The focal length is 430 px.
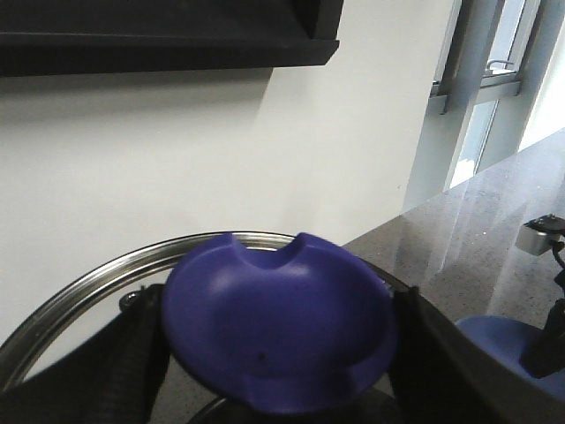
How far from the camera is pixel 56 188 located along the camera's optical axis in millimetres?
325

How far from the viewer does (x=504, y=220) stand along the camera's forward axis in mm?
853

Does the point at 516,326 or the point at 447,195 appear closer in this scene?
the point at 516,326

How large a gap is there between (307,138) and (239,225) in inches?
5.38

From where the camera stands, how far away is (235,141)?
1.468ft

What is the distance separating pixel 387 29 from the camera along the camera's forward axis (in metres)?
0.572

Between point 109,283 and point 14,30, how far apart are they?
5.45 inches

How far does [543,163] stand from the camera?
3.971 feet

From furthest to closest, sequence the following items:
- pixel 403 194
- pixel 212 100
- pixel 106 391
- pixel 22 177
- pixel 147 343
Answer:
pixel 403 194 → pixel 212 100 → pixel 22 177 → pixel 147 343 → pixel 106 391

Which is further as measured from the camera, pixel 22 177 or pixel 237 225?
pixel 237 225

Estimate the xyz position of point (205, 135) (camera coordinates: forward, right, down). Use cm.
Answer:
(41.6, -7.4, -5.6)

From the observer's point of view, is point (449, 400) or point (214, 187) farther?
point (214, 187)

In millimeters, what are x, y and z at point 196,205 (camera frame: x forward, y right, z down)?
(436, -87, 11)

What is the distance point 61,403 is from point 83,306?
0.371 feet

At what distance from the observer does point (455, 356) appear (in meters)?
0.079

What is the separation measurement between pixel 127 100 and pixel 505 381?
0.333 meters

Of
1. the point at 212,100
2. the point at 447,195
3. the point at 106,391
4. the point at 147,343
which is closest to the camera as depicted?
the point at 106,391

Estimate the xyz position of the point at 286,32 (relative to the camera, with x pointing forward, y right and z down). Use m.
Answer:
(0.363, 0.003, -0.135)

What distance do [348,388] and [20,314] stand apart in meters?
0.331

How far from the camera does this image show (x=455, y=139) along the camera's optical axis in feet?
5.268

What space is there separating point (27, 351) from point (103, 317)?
0.261 m

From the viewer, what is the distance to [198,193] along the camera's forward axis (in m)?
0.432

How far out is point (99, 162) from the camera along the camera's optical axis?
0.344m
